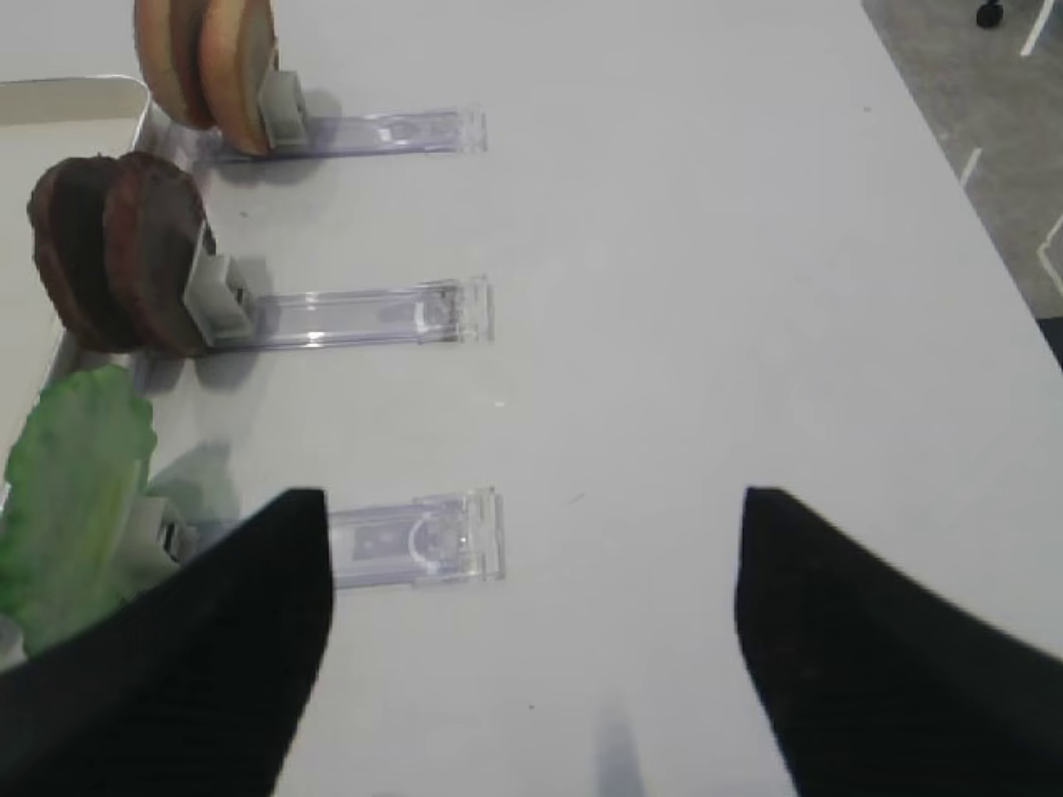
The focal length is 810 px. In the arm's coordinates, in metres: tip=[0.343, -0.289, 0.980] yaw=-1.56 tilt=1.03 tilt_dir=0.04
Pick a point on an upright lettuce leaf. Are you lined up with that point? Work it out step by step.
Upright lettuce leaf: pixel (75, 500)
Where the gripper would land if it went straight down: (552, 795)
Gap right in the picture ≈ -0.153 m
Gap up in the picture ≈ 0.073 m
Picture right, in the arm's axes = (cos(yaw), sin(yaw)) = (cos(-1.56), sin(-1.56)) = (0.011, -1.000)
Picture up, in the arm's axes = (-sin(yaw), cos(yaw)) = (1.000, 0.011)
Move = gap right × picture right + gap up × picture up = -0.153 × (0.011, -1.000) + 0.073 × (1.000, 0.011) = (0.071, 0.154) m
Goal = tip + move = (0.343, -0.289) + (0.071, 0.154) = (0.414, -0.135) m
Distance to move = √(0.071² + 0.154²) = 0.170 m
Lined up (within 0.02 m)? 0.170 ≥ 0.02, so no
